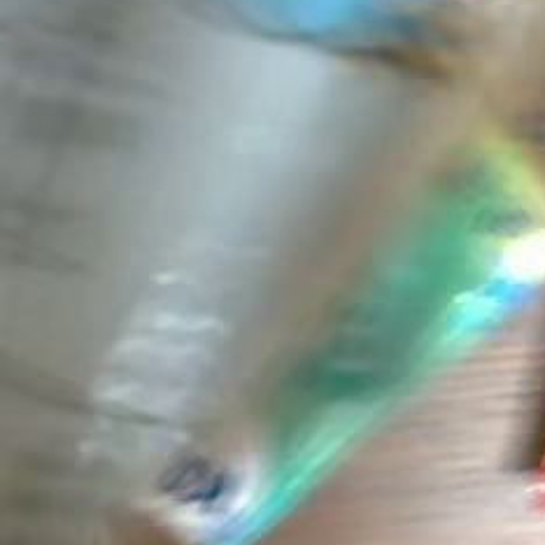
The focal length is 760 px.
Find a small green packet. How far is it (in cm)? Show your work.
Pixel: (492, 234)
Endpoints: (184, 538), (543, 179)
Size in the image = √((543 − 184)² + (538 − 179)²) = 508 px
Actual size ≈ 9.2 cm
Depth = focal length × actual size ÷ size in the image = 760 × 9.2 ÷ 508 = 13.8 cm
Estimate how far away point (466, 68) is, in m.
0.116
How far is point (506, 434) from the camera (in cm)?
14.9
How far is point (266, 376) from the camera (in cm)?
12.9
